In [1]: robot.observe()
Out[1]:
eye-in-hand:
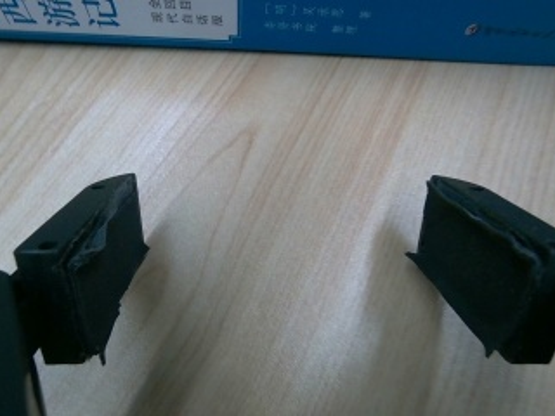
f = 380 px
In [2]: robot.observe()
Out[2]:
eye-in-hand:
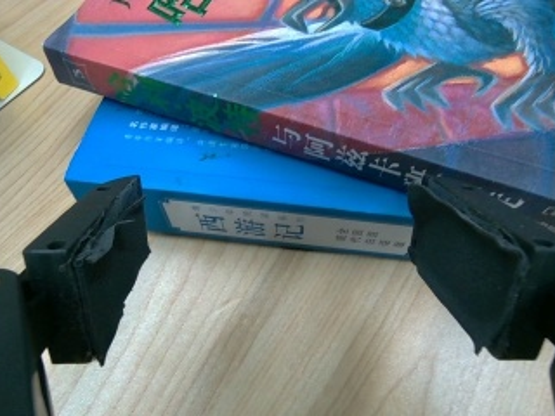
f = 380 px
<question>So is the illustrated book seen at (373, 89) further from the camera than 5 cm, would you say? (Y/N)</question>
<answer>Y</answer>
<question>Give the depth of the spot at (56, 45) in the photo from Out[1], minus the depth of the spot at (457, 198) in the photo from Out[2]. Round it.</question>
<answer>4 cm</answer>
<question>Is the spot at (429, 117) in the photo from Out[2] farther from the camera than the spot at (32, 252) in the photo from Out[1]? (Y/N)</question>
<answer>Y</answer>
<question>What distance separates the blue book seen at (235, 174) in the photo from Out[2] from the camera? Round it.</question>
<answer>About 12 cm</answer>
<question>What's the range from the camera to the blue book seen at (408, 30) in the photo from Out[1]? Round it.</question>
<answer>About 12 cm</answer>
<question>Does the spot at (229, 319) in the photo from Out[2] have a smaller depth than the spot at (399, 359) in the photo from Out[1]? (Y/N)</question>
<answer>N</answer>
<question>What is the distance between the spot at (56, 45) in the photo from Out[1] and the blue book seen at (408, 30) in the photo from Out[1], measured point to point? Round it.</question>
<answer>About 12 cm</answer>
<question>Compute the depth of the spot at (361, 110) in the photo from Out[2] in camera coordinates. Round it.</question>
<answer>About 11 cm</answer>
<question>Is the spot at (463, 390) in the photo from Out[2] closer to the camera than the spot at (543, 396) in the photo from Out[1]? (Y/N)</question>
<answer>N</answer>
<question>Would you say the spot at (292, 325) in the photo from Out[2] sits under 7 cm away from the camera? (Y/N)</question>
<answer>N</answer>
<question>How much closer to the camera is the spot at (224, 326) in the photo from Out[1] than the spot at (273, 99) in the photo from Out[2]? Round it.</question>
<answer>2 cm</answer>
